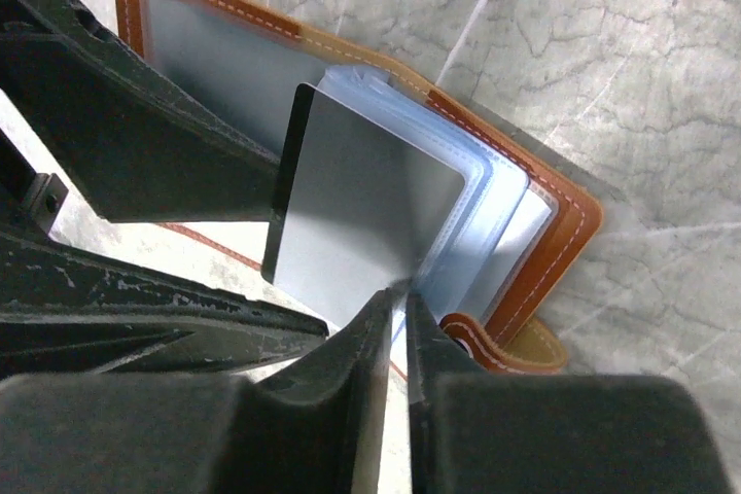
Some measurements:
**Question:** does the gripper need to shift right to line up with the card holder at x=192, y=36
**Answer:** Nope

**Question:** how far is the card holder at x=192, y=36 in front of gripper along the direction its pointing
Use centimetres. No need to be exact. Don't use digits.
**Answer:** Eight centimetres

